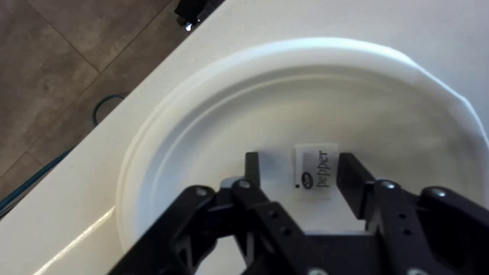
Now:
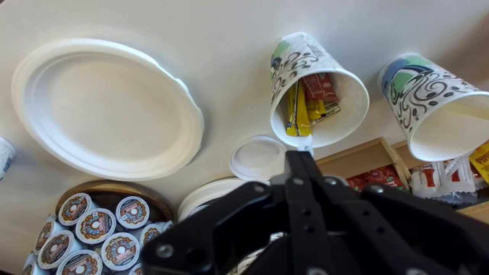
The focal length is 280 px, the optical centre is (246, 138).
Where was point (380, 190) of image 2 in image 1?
on the gripper
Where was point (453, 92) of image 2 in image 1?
out of view
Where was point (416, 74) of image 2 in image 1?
out of view
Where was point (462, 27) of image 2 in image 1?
out of view
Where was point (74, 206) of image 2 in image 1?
out of view
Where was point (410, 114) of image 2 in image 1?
out of view
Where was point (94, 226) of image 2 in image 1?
out of view
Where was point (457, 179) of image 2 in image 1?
out of view
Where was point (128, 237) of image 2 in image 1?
out of view
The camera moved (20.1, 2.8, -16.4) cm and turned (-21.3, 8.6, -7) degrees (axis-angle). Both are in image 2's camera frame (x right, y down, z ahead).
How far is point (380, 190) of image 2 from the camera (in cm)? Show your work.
Match in image 1: it moves with the camera, so can't triangulate
Depth: about 11.8 cm
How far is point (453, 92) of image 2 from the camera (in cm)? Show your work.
Match in image 1: out of view, so can't triangulate
Depth: about 25.9 cm
